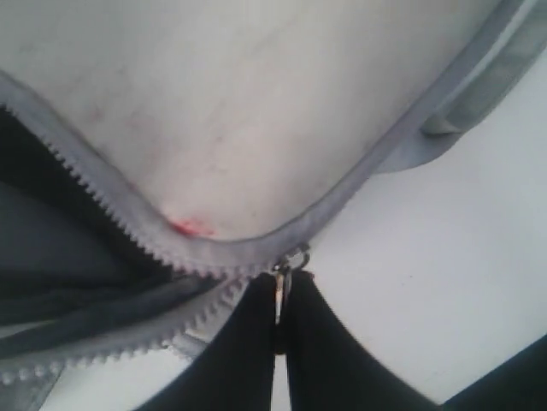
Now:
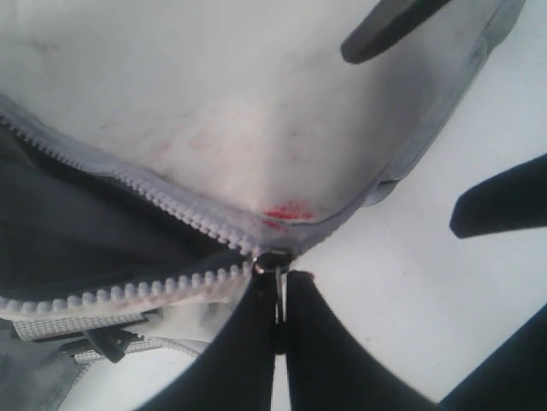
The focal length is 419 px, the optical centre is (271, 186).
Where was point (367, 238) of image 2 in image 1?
[371, 228]
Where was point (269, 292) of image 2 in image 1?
on the gripper
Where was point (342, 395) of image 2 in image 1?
on the gripper
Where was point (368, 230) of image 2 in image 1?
[373, 219]
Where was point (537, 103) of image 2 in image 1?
out of view
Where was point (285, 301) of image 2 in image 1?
on the gripper
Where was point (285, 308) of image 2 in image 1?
on the gripper
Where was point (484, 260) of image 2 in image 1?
[508, 262]
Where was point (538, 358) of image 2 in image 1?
out of view
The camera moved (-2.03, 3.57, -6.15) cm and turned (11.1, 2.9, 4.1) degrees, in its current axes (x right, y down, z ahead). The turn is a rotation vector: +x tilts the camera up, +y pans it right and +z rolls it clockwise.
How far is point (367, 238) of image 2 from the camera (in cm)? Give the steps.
In image 1: (371, 228)
Lens distortion: small
Corrected for the turn = (371, 228) rotated by (-11.1, -2.9, -4.1) degrees = (358, 305)
Shift in y = 305 − 238 = 67 px
Pixels from centre = 305 − 186 = 119 px
Depth = (focal length × move down − pixels from centre × move ahead) / shift = (419 × 3.57 − 119 × (-6.15)) / 67 = (1495.83 − (-731.85)) / 67 = 2227.68 / 67 = 33.2 cm
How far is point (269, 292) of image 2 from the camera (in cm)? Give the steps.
In image 1: it moves with the camera, so can't triangulate
Depth ≈ 10.1 cm
